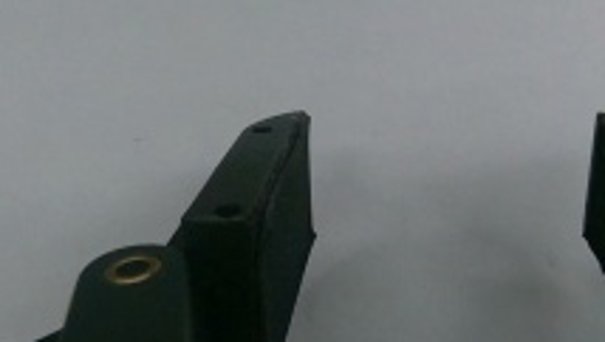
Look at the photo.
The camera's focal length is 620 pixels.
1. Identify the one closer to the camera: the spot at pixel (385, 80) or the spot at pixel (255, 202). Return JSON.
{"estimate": "spot at pixel (255, 202)"}
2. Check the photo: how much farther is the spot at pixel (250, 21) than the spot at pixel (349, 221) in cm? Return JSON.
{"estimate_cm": 3.0}
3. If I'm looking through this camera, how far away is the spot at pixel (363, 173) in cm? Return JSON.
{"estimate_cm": 13.0}
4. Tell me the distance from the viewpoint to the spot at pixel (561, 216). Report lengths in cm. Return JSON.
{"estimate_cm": 12.1}
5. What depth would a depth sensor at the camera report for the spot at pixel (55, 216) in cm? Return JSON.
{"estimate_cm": 13.1}
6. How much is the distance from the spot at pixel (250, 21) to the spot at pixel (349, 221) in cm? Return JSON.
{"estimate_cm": 6.1}
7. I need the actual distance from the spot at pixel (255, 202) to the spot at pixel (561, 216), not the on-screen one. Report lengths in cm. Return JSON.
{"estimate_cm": 7.4}
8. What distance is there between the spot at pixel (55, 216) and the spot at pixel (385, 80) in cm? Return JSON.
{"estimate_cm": 7.5}
